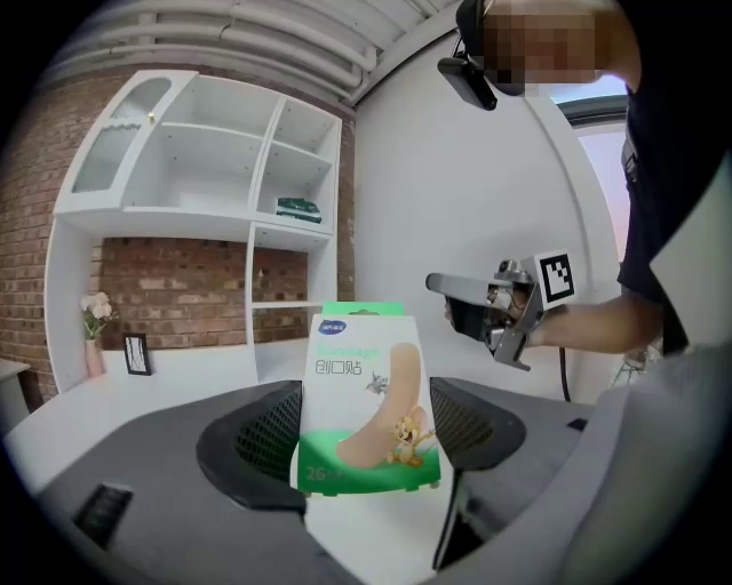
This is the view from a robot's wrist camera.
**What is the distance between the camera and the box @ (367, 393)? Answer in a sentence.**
The box @ (367, 393) sits 8.7 cm from the camera.

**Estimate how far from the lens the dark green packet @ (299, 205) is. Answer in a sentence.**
In this image, the depth of the dark green packet @ (299, 205) is roughly 56.8 cm.

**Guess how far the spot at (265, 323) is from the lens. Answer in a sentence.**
The estimated depth of the spot at (265, 323) from the camera is 75.5 cm.

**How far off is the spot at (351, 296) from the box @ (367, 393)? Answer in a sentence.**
The spot at (351, 296) lies at a distance from the box @ (367, 393) of about 100.2 cm.

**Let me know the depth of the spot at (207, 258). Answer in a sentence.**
Seen from the camera, the spot at (207, 258) lies at a depth of 58.8 cm.

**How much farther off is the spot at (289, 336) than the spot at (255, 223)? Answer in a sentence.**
In this image, the spot at (289, 336) is behind the spot at (255, 223) by roughly 36.8 cm.

